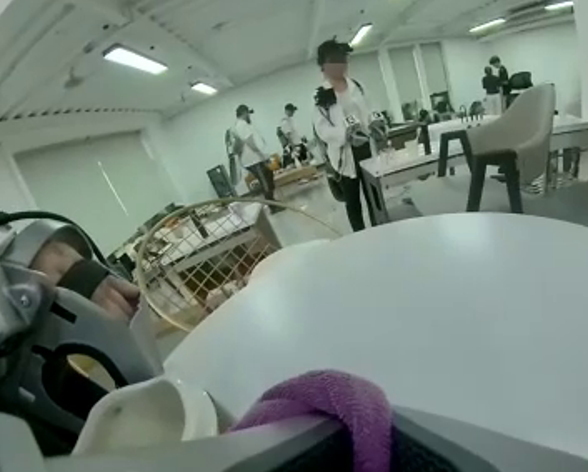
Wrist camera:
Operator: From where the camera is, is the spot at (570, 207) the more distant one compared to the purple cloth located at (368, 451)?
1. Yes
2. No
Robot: 1. Yes
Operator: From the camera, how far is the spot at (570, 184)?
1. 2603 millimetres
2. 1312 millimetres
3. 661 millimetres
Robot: 2. 1312 millimetres
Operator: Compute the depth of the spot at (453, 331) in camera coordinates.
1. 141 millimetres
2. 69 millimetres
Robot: 1. 141 millimetres
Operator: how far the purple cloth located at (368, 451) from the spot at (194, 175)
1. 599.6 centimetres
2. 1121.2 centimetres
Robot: 1. 599.6 centimetres
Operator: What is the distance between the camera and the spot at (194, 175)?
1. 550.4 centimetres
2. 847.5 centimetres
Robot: 1. 550.4 centimetres
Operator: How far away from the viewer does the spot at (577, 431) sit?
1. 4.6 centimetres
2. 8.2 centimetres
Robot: 1. 4.6 centimetres
